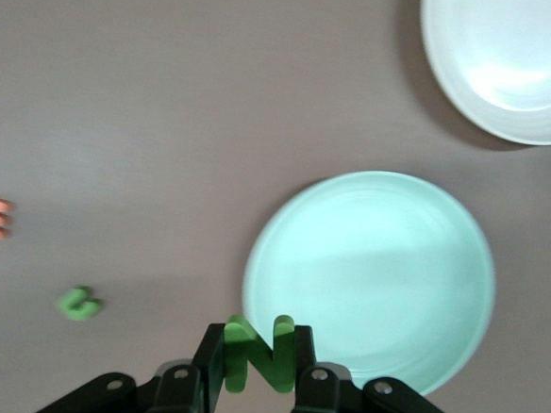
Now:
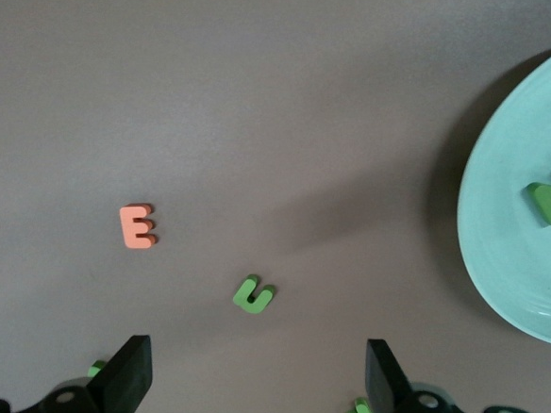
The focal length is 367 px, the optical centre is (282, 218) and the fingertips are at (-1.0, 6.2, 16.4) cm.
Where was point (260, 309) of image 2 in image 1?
[80, 318]
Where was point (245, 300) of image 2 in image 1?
[69, 306]
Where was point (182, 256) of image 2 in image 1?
[26, 254]
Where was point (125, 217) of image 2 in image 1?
out of view
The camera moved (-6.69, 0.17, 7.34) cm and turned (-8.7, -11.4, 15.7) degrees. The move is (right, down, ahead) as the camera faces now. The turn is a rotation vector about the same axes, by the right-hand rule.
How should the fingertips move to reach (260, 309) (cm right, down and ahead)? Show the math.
Same point in image 1: (80, 318)
Lens distortion: small
Without the rotation = (80, 318) rotated by (8.7, 11.4, -15.7) degrees = (194, 291)
Parallax in x = 194 − 260 = -66 px
Pixels from centre = 194 − 282 = -88 px
Depth = (focal length × move right − pixels from centre × move ahead) / parallax = (367 × (-6.69) − (-88) × 7.34) / (-66) = (-2455.23 − (-645.92)) / (-66) = -1809.31 / (-66) = 27.4 cm
Right of the camera = (x − centre x) × depth / focal length = (260 − 282) × 27.4 / 367 = -1.6 cm
Down from the camera = (y − centre y) × depth / focal length = (309 − 218) × 27.4 / 367 = 6.8 cm
Offset = (right, down, depth) − fingertips = (-1.6, 6.8, 27.4) − (-1.0, 6.2, 16.4) = (-0.6, 0.6, 11.0) cm
Between the fingers? no
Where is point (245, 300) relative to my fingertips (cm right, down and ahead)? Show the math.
Same point in image 1: (69, 306)
Lens distortion: small
Without the rotation = (69, 306) rotated by (8.7, 11.4, -15.7) degrees = (182, 283)
Parallax in x = 182 − 245 = -63 px
Pixels from centre = 182 − 282 = -100 px
Depth = (focal length × move right − pixels from centre × move ahead) / parallax = (367 × (-6.69) − (-100) × 7.34) / (-63) = (-2455.23 − (-734)) / (-63) = -1721.23 / (-63) = 27.3 cm
Right of the camera = (x − centre x) × depth / focal length = (245 − 282) × 27.3 / 367 = -2.8 cm
Down from the camera = (y − centre y) × depth / focal length = (300 − 218) × 27.3 / 367 = 6.1 cm
Offset = (right, down, depth) − fingertips = (-2.8, 6.1, 27.3) − (-1.0, 6.2, 16.4) = (-1.8, -0.1, 10.9) cm
Between the fingers? no
